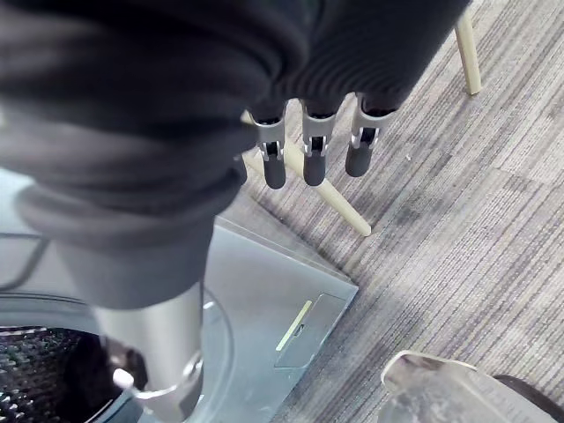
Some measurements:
The spot at 425,337 lies at roughly 45.6 cm from the camera.
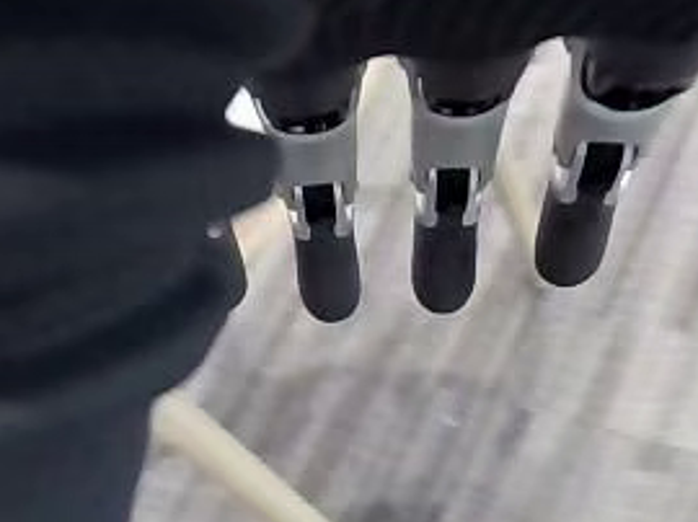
The spot at 73,458 lies at roughly 6.8 cm from the camera.
